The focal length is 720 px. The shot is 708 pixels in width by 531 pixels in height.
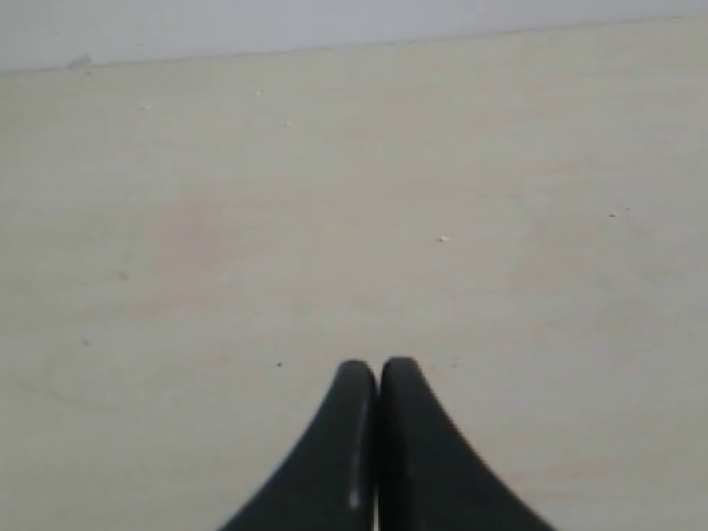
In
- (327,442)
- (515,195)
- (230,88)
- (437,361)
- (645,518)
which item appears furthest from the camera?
(230,88)

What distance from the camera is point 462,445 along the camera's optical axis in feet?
0.297

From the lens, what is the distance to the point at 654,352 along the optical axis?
35.3 centimetres

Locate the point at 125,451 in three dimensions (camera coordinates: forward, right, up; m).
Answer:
(0.333, -0.101, -0.082)

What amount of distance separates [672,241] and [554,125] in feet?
0.510

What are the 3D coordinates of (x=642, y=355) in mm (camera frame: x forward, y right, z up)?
(352, 140, -44)

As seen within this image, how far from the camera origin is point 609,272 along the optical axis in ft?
1.320

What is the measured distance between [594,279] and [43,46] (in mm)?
541

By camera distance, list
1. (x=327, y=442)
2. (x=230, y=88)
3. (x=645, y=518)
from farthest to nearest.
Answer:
(x=230, y=88)
(x=645, y=518)
(x=327, y=442)

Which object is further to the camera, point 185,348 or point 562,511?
point 185,348

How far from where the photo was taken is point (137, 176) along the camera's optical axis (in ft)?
1.716

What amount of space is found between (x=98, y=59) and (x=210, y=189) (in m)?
0.264

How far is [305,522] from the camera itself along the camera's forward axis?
0.241ft

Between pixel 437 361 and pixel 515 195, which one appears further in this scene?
pixel 515 195

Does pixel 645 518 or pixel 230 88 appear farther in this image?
pixel 230 88

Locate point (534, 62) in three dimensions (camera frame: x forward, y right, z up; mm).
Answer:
(632, 161, 182)

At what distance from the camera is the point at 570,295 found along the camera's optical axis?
390 mm

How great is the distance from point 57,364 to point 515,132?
13.62 inches

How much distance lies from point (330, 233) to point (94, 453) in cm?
18.4

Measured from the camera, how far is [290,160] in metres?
0.526

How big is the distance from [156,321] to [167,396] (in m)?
0.057

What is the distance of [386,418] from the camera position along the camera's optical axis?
0.318ft

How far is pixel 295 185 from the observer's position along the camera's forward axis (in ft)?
1.636
